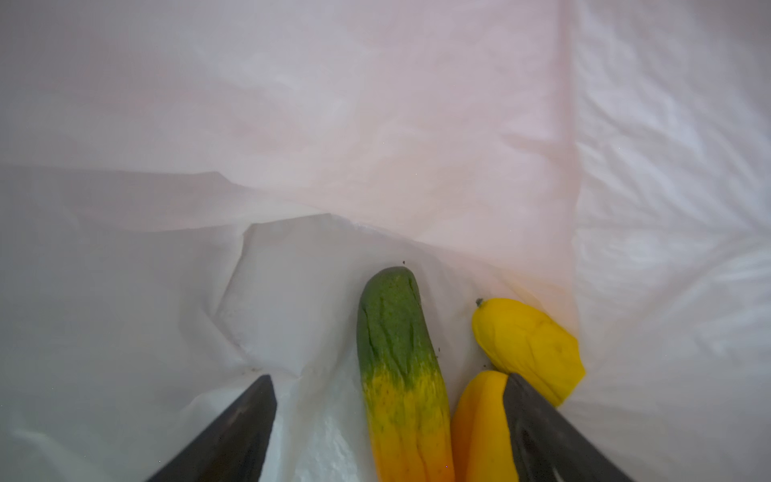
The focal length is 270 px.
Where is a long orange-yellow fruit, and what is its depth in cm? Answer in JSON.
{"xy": [402, 384], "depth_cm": 14.9}
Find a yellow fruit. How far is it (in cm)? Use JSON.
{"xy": [528, 347], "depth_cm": 17.3}
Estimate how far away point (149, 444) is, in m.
0.146
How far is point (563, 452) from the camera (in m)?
0.063
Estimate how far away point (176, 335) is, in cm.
17.0
